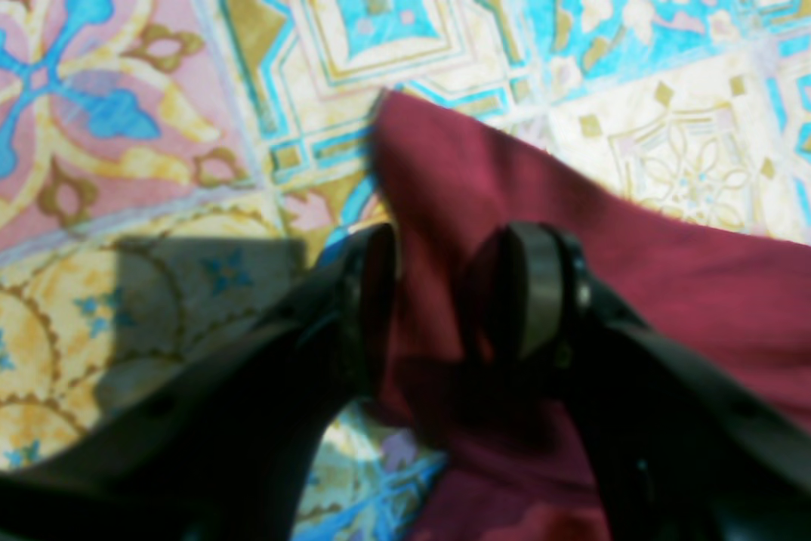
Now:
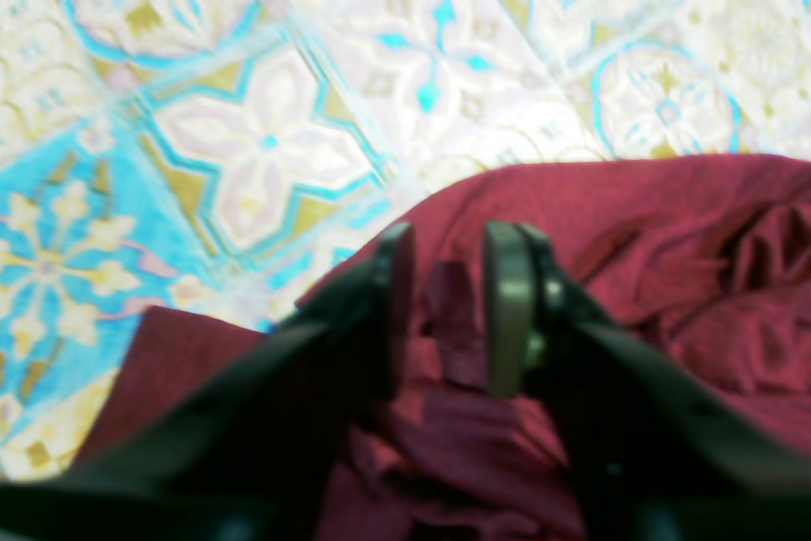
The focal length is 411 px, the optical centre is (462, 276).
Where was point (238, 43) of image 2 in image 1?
out of view
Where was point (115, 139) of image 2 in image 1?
out of view
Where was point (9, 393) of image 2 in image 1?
[573, 57]
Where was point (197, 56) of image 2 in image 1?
out of view
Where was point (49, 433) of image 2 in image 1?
[608, 112]
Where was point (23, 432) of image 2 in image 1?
[583, 101]
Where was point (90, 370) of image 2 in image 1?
[652, 64]
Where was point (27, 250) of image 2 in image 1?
out of view
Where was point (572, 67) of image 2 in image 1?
out of view
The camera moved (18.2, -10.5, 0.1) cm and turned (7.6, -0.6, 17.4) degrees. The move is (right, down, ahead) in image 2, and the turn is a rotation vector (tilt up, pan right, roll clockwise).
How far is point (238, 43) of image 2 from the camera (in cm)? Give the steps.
In image 1: out of view, so can't triangulate
Estimated depth ≈ 18.6 cm
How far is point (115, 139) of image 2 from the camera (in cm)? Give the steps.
In image 1: out of view, so can't triangulate
Estimated depth ≈ 16.9 cm
